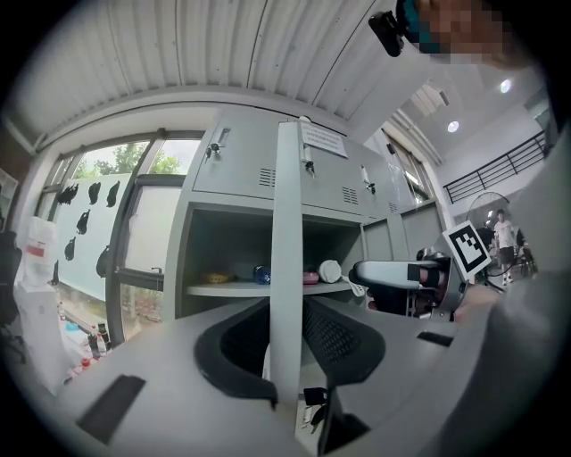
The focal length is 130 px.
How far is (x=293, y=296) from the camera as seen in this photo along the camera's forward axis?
9.6cm

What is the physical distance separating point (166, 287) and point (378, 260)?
582 mm

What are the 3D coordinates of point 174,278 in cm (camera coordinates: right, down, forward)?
(-24.2, 10.7, 24.0)

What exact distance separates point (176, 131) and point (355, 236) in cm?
198.7

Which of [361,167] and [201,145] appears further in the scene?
[361,167]

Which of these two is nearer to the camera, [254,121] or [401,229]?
[401,229]

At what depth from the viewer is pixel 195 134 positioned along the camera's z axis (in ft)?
3.76

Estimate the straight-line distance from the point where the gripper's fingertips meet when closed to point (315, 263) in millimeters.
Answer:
630

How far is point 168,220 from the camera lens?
88.0cm

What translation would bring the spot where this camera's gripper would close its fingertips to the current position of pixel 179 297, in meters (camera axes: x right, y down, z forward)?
(-0.249, 0.102, 0.136)

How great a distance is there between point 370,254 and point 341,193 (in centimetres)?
23.6

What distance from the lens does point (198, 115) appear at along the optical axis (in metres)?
0.98

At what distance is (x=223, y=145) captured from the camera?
365mm

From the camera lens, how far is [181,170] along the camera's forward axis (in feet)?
3.36

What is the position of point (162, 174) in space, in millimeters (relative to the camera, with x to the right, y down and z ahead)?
(-1107, -509, 930)

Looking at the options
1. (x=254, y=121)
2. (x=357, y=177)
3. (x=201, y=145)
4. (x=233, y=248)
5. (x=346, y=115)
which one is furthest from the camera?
(x=346, y=115)

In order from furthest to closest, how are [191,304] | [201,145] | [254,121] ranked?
[254,121] → [201,145] → [191,304]

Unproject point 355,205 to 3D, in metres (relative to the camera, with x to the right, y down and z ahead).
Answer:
(0.260, -0.090, 0.457)

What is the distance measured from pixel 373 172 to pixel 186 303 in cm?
87.8

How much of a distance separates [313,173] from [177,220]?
425 millimetres

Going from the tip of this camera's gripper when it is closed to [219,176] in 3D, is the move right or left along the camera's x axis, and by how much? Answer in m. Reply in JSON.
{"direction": "left", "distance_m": 0.188}

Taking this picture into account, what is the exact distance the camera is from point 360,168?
1.760ft

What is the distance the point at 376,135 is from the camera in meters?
1.78

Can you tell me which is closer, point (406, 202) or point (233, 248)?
point (233, 248)

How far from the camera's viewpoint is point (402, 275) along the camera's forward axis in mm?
118

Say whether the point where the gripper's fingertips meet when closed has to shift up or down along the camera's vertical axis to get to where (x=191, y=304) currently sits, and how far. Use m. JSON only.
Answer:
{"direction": "down", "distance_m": 0.151}

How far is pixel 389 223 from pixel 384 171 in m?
0.46
